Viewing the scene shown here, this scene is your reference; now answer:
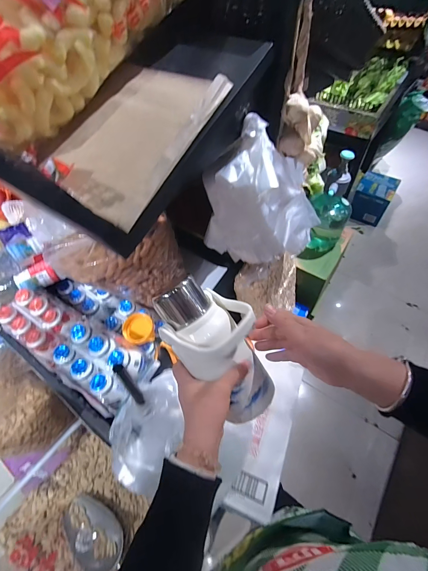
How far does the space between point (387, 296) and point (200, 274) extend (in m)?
1.434

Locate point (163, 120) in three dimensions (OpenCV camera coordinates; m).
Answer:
(-0.072, -0.235, 0.404)

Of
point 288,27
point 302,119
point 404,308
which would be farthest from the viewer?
point 404,308

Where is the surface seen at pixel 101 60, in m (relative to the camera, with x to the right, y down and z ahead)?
(-0.167, -0.335, 0.422)

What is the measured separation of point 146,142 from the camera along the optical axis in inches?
15.64

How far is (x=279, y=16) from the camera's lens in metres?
0.427

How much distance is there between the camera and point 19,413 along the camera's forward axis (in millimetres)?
684

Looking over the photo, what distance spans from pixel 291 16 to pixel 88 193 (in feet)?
1.386

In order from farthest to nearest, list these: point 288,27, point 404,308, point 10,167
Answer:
1. point 404,308
2. point 288,27
3. point 10,167

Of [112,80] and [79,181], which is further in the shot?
[112,80]

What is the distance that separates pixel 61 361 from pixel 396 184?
7.846ft

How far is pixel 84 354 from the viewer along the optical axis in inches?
22.42

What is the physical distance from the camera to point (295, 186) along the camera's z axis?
0.581 meters

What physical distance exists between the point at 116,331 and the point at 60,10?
1.854ft

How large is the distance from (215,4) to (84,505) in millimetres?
1122

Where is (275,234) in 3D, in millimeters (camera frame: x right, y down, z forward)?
(139, -115, 636)

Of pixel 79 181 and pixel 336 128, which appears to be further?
pixel 336 128

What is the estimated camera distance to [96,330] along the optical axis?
617 millimetres

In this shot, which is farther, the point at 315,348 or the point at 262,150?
the point at 262,150

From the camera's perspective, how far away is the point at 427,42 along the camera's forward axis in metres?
1.686

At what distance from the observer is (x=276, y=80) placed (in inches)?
19.94

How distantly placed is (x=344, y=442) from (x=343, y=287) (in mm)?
956

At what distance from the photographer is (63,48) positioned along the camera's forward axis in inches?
14.72
